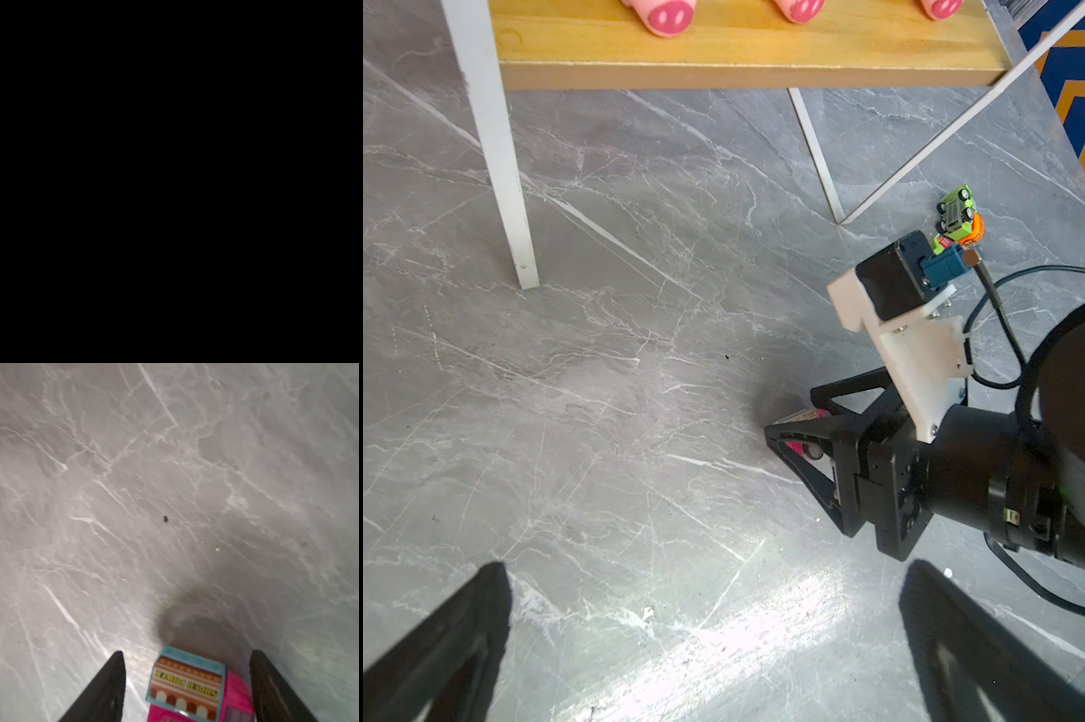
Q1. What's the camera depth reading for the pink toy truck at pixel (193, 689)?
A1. Around 3.6 inches.

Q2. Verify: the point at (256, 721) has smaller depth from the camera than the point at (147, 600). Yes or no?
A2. Yes

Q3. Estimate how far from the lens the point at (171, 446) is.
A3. Estimated at 4.6 inches.

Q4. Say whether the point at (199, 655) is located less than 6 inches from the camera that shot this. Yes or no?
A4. Yes

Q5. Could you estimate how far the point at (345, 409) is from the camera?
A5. It's 3.8 inches away.

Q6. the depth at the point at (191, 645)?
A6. The depth is 4.4 inches.

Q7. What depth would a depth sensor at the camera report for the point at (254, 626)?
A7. Approximately 4.2 inches.

